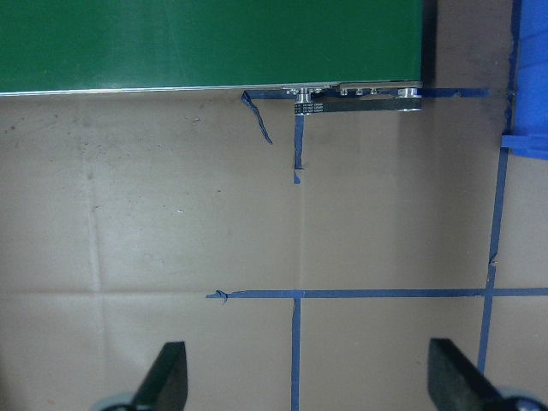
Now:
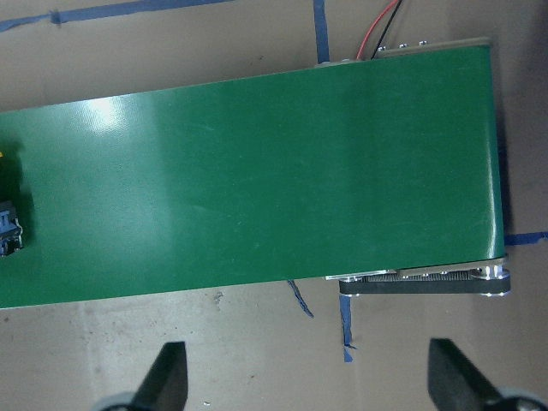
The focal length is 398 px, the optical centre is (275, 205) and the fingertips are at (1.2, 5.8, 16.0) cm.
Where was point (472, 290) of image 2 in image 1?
[394, 106]
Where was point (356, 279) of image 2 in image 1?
[308, 95]
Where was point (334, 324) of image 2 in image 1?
[288, 151]
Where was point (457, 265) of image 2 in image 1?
[384, 82]
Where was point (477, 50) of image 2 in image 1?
out of view
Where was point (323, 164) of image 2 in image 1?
out of view
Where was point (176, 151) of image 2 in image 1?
out of view
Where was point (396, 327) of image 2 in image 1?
[338, 157]
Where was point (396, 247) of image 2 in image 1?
[339, 58]
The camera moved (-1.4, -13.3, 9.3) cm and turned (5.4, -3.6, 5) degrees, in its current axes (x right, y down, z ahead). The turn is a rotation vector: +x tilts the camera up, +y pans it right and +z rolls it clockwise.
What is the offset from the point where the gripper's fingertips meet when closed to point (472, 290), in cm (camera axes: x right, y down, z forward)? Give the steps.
Same point in image 1: (394, 106)
Lens distortion: small
Without the rotation = (394, 106) rotated by (-5.4, 3.6, -5) degrees = (412, 132)
Shift in y = 132 − 290 = -158 px
Pixels from centre = 132 − 205 = -73 px
Depth = (focal length × move down − pixels from centre × move ahead) ÷ shift = (398 × (-13.3) − (-73) × 9.3) ÷ (-158) = (-5293.4 − (-678.9)) ÷ (-158) = -4614.5 ÷ (-158) = 29.2 cm
Right of the camera = (x − centre x) × depth ÷ focal length = (472 − 275) × 29.2 ÷ 398 = 14.5 cm
Down from the camera = (y − centre y) × depth ÷ focal length = (290 − 205) × 29.2 ÷ 398 = 6.2 cm
Offset = (right, down, depth) − fingertips = (14.5, 6.2, 29.2) − (1.2, 5.8, 16.0) = (13.3, 0.4, 13.2) cm
Is that point where the fingertips would close? no
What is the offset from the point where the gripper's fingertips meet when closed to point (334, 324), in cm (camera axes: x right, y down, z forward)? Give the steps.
Same point in image 1: (288, 151)
Lens distortion: small
Without the rotation = (288, 151) rotated by (-5.4, 3.6, -5) degrees = (310, 187)
Shift in y = 187 − 324 = -137 px
Pixels from centre = 187 − 205 = -18 px
Depth = (focal length × move down − pixels from centre × move ahead) ÷ shift = (398 × (-13.3) − (-18) × 9.3) ÷ (-137) = (-5293.4 − (-167.4)) ÷ (-137) = -5126 ÷ (-137) = 37.4 cm
Right of the camera = (x − centre x) × depth ÷ focal length = (334 − 275) × 37.4 ÷ 398 = 5.5 cm
Down from the camera = (y − centre y) × depth ÷ focal length = (324 − 205) × 37.4 ÷ 398 = 11.2 cm
Offset = (right, down, depth) − fingertips = (5.5, 11.2, 37.4) − (1.2, 5.8, 16.0) = (4.3, 5.4, 21.4) cm
Is that point where the fingertips would close? no
